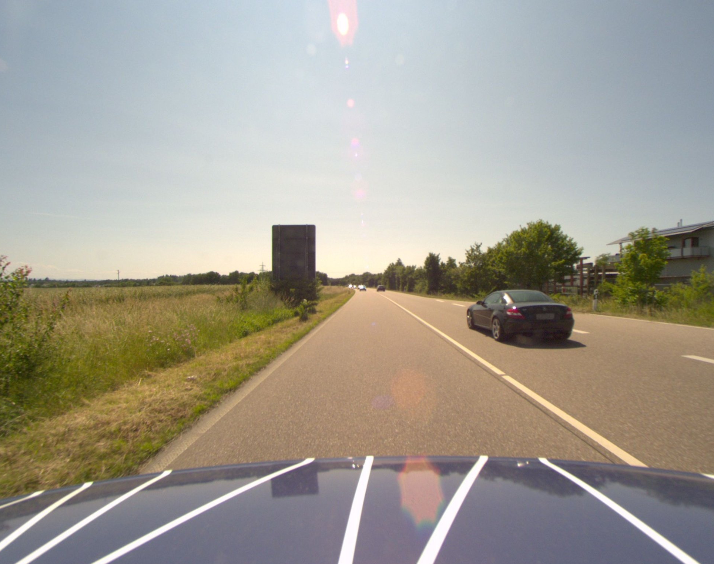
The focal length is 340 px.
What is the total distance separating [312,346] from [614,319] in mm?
6863

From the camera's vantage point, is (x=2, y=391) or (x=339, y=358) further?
(x=339, y=358)

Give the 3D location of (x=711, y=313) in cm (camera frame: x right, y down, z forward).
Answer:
(1854, 162, 1679)

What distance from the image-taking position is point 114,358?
19.8 ft

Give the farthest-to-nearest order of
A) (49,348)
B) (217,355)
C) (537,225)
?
(537,225) → (217,355) → (49,348)

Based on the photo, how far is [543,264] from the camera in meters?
26.7

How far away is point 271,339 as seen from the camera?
1074cm

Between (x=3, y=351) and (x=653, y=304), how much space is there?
2521cm

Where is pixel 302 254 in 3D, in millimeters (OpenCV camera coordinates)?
(-3376, -1707, 21407)

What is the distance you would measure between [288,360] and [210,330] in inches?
151

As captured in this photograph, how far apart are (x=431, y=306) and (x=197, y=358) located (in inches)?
667

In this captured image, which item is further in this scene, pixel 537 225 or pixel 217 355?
pixel 537 225

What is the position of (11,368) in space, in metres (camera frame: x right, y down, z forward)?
(-5.09, 1.28, 5.18)

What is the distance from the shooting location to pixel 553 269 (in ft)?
85.3

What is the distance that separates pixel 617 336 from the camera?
5.44 metres

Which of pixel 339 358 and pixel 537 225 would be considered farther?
pixel 537 225

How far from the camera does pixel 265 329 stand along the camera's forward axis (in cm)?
1366

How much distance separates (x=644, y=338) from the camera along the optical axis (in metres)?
5.36

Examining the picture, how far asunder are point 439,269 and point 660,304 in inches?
1100

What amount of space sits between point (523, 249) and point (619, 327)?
2296 centimetres

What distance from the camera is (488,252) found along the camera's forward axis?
36.6 metres

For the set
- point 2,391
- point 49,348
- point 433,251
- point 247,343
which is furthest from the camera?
point 433,251

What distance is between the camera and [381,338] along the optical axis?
10.3 m
